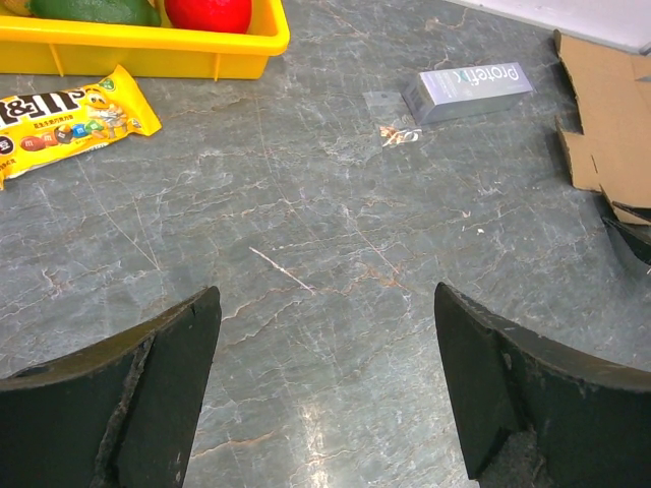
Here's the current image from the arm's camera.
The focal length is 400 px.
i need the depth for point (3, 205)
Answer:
28.9 centimetres
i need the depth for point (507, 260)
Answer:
44.2 centimetres
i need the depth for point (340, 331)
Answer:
34.8 centimetres
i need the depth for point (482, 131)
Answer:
49.7 centimetres
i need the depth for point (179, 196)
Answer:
33.7 centimetres
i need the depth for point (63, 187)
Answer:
30.7 centimetres
